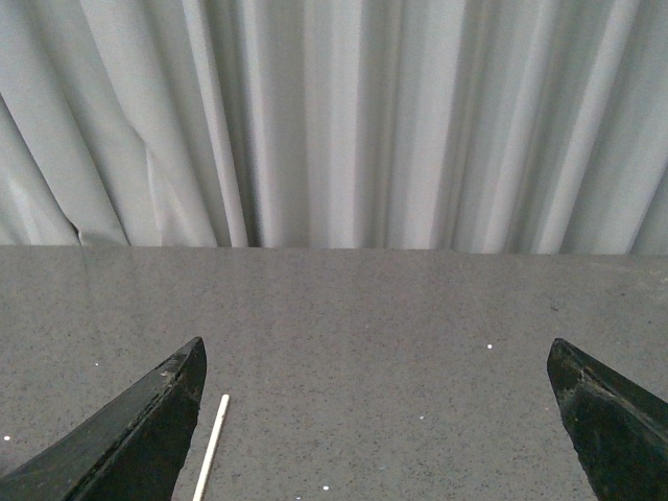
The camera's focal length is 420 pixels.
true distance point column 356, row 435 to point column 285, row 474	75 millimeters.
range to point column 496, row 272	648 millimeters.
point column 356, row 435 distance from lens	398 millimeters.
